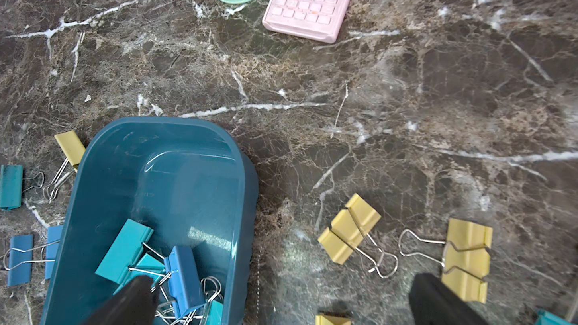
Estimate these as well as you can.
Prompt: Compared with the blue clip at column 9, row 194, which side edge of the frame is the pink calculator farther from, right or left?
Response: Left

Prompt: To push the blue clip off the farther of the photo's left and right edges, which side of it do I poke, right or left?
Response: Left

